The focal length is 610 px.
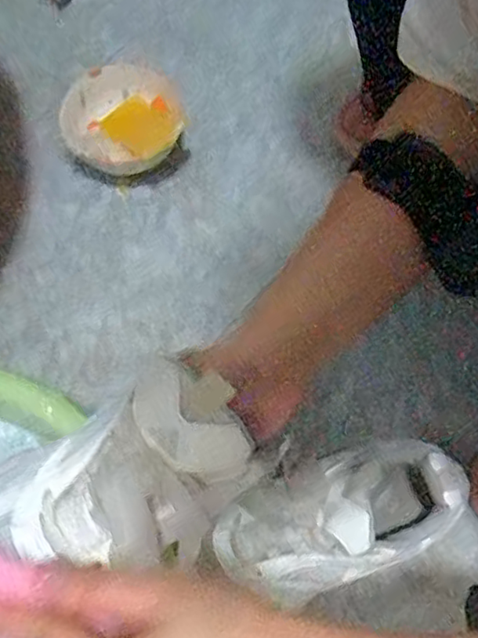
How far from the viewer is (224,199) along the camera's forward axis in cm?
62.0

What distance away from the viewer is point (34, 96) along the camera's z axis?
2.170 feet

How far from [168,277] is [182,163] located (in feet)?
0.416

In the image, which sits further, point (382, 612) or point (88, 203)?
point (88, 203)

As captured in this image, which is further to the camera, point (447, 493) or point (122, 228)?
point (122, 228)

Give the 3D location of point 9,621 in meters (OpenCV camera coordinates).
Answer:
(-0.093, 0.123, 0.253)

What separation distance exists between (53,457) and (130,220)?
0.334 m

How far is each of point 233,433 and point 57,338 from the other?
328mm

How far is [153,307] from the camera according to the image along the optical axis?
0.578m

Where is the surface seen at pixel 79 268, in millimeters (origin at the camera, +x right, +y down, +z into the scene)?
(-151, -48, 598)

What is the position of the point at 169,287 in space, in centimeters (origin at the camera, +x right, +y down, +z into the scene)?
(-6.4, -2.9, 58.4)

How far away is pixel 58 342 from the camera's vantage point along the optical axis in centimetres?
56.8

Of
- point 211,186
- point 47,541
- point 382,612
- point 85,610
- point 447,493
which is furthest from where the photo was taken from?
point 211,186

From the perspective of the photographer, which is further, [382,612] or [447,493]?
[382,612]

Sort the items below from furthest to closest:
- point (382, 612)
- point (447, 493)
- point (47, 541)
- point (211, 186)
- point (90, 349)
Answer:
1. point (211, 186)
2. point (90, 349)
3. point (382, 612)
4. point (447, 493)
5. point (47, 541)

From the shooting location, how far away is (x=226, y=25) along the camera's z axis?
70.4cm

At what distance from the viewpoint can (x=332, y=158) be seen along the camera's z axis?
24.45 inches

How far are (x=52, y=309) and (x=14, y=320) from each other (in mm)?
33

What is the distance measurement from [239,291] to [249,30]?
32.4 cm

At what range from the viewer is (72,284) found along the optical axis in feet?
1.939

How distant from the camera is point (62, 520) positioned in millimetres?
296

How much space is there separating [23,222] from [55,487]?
1.271 ft

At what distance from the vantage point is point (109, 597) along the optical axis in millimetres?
252
